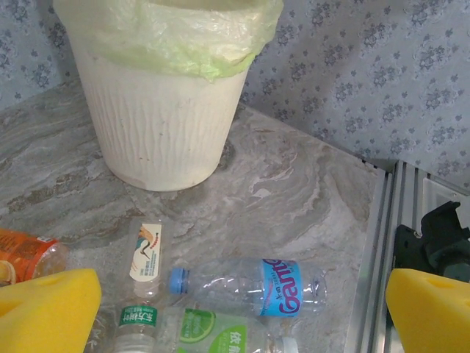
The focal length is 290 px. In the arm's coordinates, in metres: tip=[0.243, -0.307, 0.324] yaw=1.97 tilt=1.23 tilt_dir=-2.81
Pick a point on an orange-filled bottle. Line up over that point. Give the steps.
Orange-filled bottle: pixel (28, 257)
Spot straight below the gripper: below the picture
Error right in the picture ≈ -0.196 m
Error up in the picture ≈ 0.115 m
Picture right, in the arm's axes = (cos(yaw), sin(yaw)) = (cos(1.97), sin(1.97)) = (-0.389, 0.921)
Picture up, in the arm's axes = (-sin(yaw), cos(yaw)) = (-0.921, -0.389)
Move = error right · picture right + error up · picture up = -0.196 · (-0.389, 0.921) + 0.115 · (-0.921, -0.389) = (-0.030, -0.225) m
Target = tip + move = (0.243, -0.307) + (-0.030, -0.225) = (0.213, -0.532) m
Distance to move = √((-0.030)² + (-0.225)²) = 0.227 m
Lined up before the move (within 0.02 m)? 0.227 ≥ 0.02, so no
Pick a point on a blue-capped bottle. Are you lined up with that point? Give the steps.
Blue-capped bottle: pixel (263, 287)
Spot straight below the gripper: below the picture
Error right in the picture ≈ 0.072 m
Error up in the picture ≈ 0.107 m
Picture right, in the arm's axes = (cos(yaw), sin(yaw)) = (cos(1.97), sin(1.97)) = (-0.389, 0.921)
Picture up, in the arm's axes = (-sin(yaw), cos(yaw)) = (-0.921, -0.389)
Move = error right · picture right + error up · picture up = 0.072 · (-0.389, 0.921) + 0.107 · (-0.921, -0.389) = (-0.127, 0.025) m
Target = tip + move = (0.243, -0.307) + (-0.127, 0.025) = (0.116, -0.282) m
Distance to move = √((-0.127)² + 0.025²) = 0.129 m
Lined up (within 0.02 m)? 0.129 ≥ 0.02, so no
